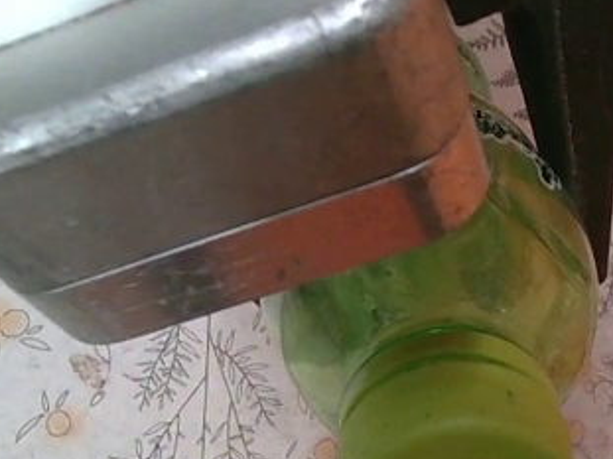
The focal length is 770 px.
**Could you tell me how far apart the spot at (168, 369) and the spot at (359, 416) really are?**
0.196 m

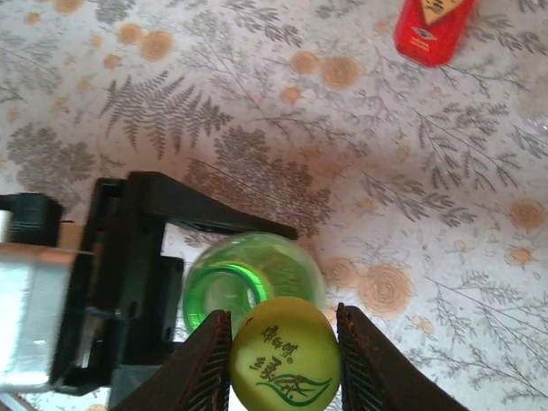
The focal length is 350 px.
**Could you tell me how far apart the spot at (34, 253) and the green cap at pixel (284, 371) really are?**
0.077 m

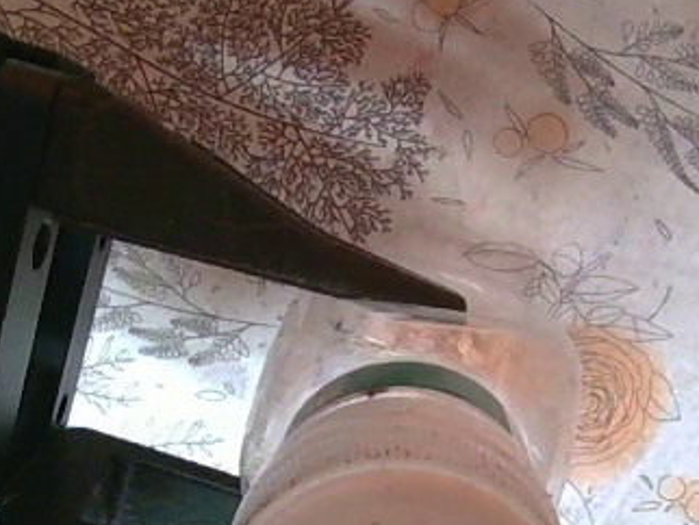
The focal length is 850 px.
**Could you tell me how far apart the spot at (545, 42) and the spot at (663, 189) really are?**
0.053 m

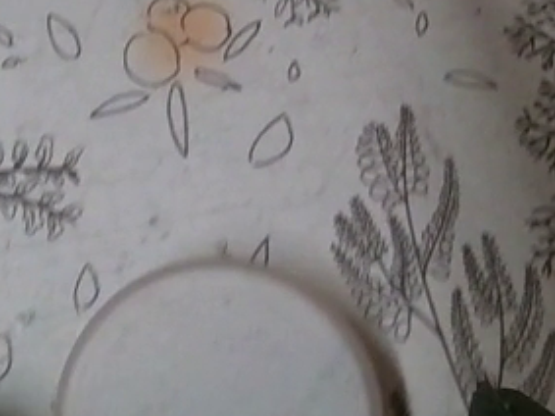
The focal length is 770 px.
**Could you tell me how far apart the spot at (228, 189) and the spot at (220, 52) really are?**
0.022 m

